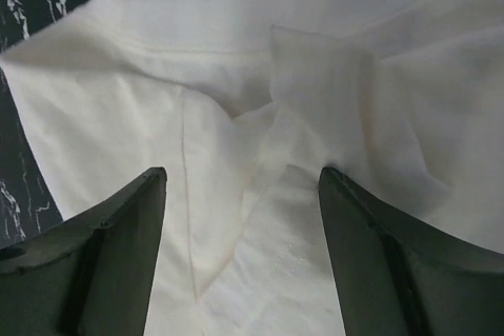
fingertips—the white cloth at pixel x=426, y=80 distance? Tell me briefly. Answer: Close to 6.9 cm.
